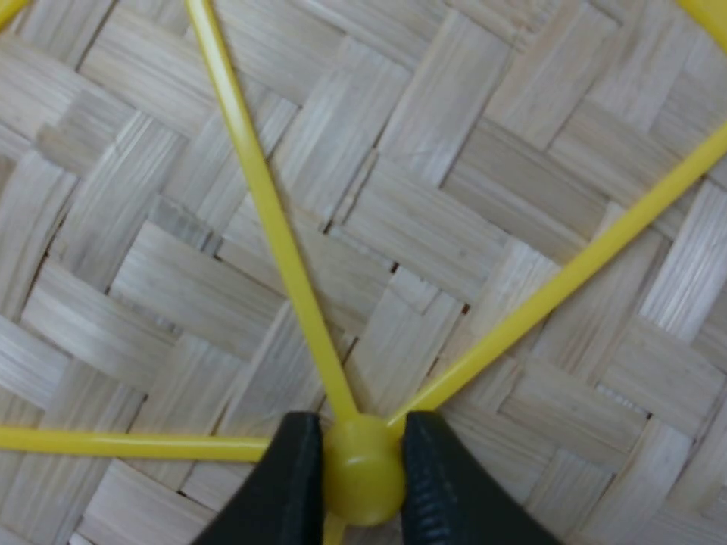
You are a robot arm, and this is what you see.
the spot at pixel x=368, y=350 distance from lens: 4.5 inches
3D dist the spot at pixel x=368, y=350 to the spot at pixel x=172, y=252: 1.4 inches
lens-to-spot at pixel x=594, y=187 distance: 4.4 inches
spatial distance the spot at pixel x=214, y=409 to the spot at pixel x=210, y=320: 0.6 inches
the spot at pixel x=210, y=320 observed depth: 4.5 inches
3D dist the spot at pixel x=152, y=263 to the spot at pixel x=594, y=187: 2.9 inches
